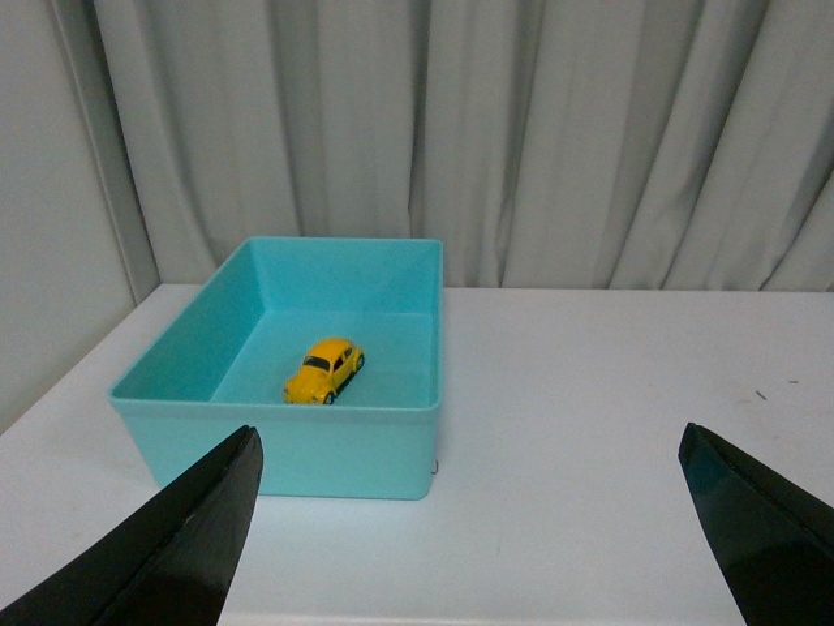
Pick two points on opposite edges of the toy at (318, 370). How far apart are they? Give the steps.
Real size ≈ 4.6 cm
Endpoints: (303, 358), (340, 389)
Size in the image = √((340 − 303)² + (389 − 358)²) = 48 px
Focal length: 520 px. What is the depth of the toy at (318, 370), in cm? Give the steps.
Depth = focal length × real size / size in the image = 520 × 4.6 / 48 = 49.8 cm
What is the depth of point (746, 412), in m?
0.502
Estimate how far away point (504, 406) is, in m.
0.507
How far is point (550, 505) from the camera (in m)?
0.403
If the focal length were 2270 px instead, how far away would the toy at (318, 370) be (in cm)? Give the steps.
Depth = focal length × real size / size in the image = 2270 × 4.6 / 48 = 217.5 cm
